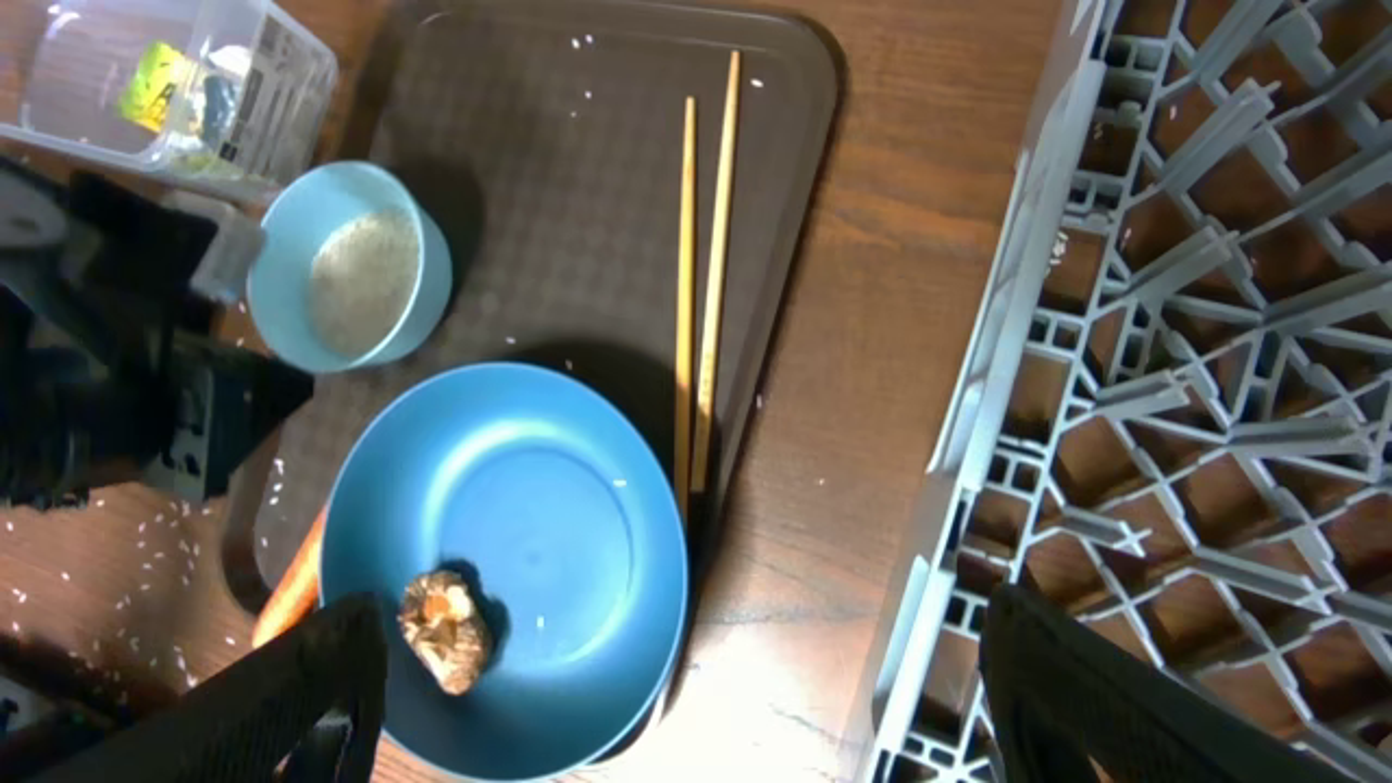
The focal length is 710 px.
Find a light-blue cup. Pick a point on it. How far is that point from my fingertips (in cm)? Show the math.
Where the fingertips would meet: pixel (687, 647), depth ≈ 9.5 cm
Light-blue cup: pixel (344, 192), depth ≈ 41.7 cm
Ahead = object depth - fingertip depth = 41.7 - 9.5 = 32.2 cm
Right of the fingertips ≈ -20.4 cm
Down from the fingertips ≈ -15.1 cm
Straight-line distance = sqrt(ahead^2 + right^2 + down^2) = sqrt(32.2^2 + (-20.4)^2 + (-15.1)^2) = 41.0 cm
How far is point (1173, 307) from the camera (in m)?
0.308
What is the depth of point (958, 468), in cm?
25.5
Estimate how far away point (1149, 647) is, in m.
0.299
